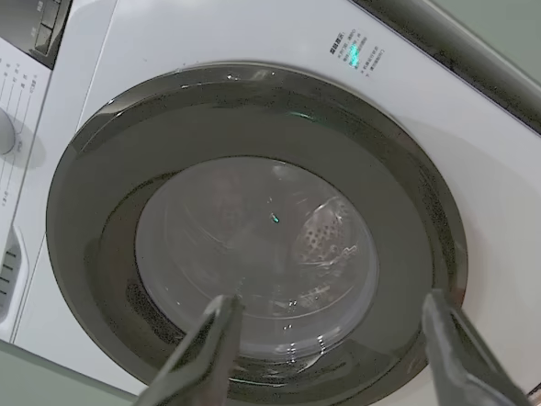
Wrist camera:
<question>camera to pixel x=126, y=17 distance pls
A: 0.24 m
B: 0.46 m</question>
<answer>B</answer>
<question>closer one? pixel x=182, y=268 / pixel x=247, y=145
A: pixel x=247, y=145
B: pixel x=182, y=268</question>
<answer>A</answer>
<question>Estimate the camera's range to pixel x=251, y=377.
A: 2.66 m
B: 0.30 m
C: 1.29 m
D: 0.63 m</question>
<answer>D</answer>
